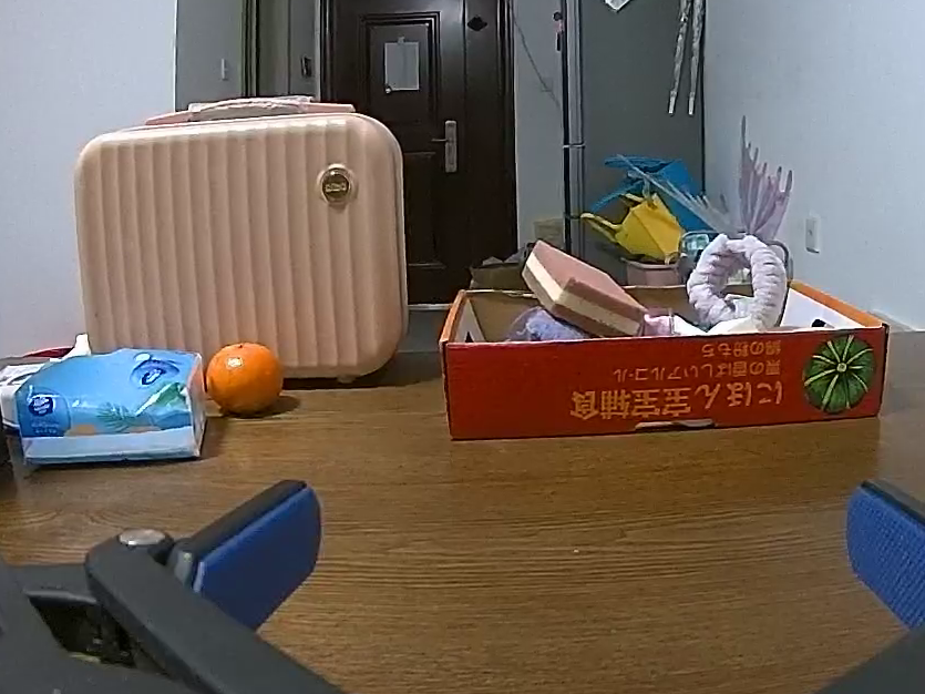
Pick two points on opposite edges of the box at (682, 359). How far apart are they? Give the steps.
Physical size ≈ 32.5 cm
Endpoints: (443, 365), (885, 355)
Apparent size = √((885 - 443)² + (365 - 355)²) = 442 px
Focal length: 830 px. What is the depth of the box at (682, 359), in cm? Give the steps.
Depth = focal length × physical size / apparent size = 830 × 32.5 / 442 = 61.0 cm
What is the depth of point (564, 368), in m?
0.574
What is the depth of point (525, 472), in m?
0.517
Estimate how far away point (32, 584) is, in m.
0.080
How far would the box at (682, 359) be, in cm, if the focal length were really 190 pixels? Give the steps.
Depth = focal length × physical size / apparent size = 190 × 32.5 / 442 = 14.0 cm
